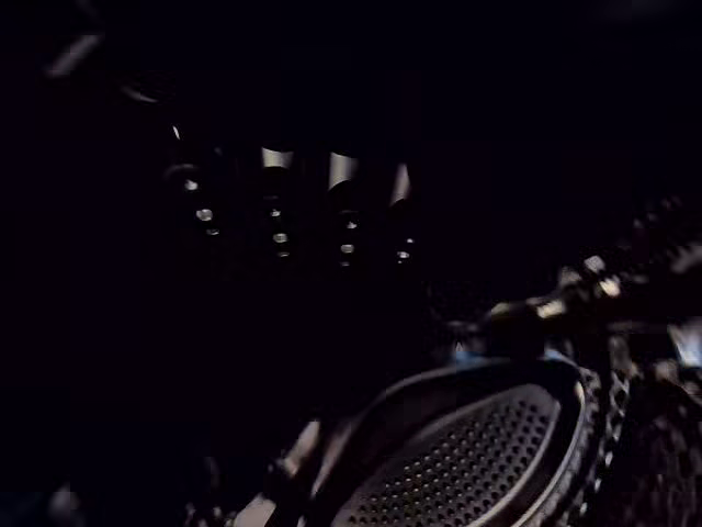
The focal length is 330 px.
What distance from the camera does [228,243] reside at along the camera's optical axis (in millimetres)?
184

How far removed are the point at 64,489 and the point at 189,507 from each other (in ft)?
0.160

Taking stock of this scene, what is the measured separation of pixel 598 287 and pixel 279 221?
0.521 ft

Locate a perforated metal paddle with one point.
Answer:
(461, 462)

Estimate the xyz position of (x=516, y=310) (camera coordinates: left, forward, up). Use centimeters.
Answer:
(-11.4, 24.2, -2.6)

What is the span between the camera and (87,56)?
0.123m

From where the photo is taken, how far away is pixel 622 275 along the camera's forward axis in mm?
156

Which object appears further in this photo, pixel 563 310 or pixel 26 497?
pixel 563 310

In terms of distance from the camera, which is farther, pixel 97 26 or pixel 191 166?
pixel 191 166

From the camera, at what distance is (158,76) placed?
135mm

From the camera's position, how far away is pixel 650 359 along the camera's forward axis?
0.411 feet

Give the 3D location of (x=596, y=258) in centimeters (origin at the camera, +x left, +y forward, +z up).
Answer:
(-14.7, 20.7, 1.0)

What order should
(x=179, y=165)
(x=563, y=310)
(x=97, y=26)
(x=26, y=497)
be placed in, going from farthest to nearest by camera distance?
(x=563, y=310)
(x=179, y=165)
(x=97, y=26)
(x=26, y=497)

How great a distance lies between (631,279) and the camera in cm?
14.6

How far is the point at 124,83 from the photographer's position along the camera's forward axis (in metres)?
0.136

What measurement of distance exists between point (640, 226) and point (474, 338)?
0.404 ft

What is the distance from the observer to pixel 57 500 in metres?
0.084

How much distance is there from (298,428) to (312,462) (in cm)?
3.3
